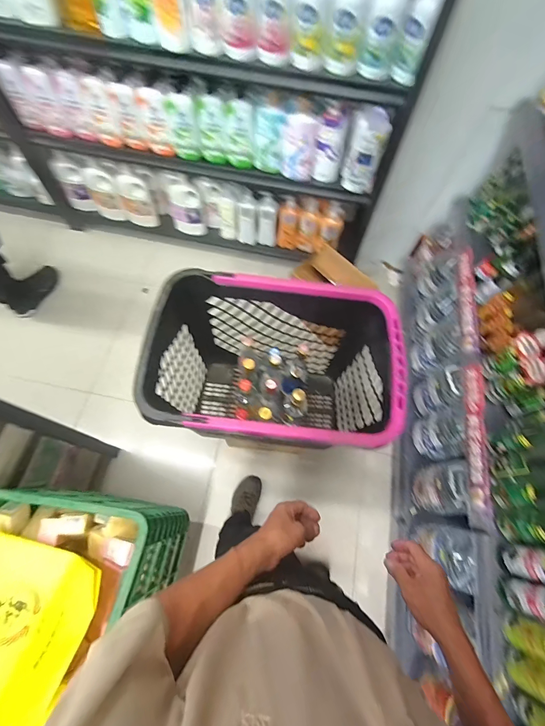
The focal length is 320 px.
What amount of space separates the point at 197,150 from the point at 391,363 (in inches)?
42.79

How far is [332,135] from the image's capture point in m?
1.127

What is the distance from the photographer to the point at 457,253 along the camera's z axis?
121.0 cm

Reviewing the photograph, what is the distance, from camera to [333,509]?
124.3 centimetres

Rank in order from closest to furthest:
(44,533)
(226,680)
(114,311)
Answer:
(226,680), (44,533), (114,311)

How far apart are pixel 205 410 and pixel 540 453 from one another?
0.916 m

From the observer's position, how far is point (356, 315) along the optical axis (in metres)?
0.938

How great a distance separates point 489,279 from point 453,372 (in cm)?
31.2

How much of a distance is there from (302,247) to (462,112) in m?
0.761

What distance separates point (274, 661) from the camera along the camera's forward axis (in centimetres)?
26.2

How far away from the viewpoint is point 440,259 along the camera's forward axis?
1311 millimetres

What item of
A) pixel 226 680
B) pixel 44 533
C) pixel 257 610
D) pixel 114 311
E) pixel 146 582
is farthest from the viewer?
pixel 114 311

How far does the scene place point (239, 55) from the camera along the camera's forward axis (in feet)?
3.111

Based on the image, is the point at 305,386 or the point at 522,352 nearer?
the point at 522,352

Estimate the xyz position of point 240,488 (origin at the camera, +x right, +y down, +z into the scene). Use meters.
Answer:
(-0.121, 0.481, 1.241)

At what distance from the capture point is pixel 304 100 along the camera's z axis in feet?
3.488

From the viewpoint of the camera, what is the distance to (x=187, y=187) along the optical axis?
1448 millimetres

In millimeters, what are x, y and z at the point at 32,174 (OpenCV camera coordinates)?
(-1095, -863, 1483)

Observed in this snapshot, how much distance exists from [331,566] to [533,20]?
180.3cm

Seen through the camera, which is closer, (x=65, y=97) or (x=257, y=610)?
(x=257, y=610)

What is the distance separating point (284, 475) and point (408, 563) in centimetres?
78.4

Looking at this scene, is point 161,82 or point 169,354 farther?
point 161,82

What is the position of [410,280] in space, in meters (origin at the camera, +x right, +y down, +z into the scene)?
(0.650, -0.388, 1.532)
